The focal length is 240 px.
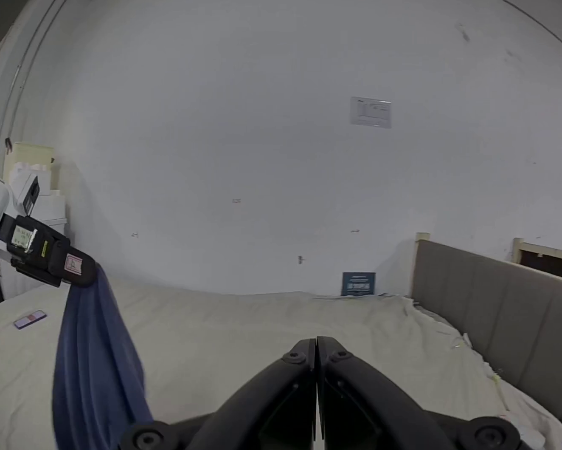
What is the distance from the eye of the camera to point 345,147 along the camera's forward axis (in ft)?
3.792

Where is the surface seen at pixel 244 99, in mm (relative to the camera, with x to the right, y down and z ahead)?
(-215, -668, 1184)

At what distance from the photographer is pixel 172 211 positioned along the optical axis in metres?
1.257

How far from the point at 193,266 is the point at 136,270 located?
404 mm

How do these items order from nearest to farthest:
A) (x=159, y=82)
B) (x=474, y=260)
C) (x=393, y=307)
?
1. (x=474, y=260)
2. (x=393, y=307)
3. (x=159, y=82)

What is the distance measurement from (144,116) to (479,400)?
1.896m

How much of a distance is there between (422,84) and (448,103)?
197 millimetres

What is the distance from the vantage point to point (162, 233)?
1.270 meters

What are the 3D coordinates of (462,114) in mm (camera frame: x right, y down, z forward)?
(1051, -688, 1069)

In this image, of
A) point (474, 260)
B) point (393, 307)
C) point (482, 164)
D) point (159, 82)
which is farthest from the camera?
point (159, 82)

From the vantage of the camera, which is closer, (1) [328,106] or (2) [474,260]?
(2) [474,260]

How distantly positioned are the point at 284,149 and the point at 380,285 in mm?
868

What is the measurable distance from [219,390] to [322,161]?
1053mm

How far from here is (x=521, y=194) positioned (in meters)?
1.045

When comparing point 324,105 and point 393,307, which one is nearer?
point 393,307

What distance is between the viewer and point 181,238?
4.136 feet

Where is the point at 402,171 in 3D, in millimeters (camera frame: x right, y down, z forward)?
(628, -287, 1135)

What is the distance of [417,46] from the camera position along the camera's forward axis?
41.88 inches

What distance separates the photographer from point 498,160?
1056mm

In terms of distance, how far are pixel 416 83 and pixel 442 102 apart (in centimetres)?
19.0

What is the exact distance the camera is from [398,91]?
1.104 meters

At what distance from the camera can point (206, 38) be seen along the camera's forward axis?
117.6cm

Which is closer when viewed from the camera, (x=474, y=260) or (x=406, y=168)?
(x=474, y=260)
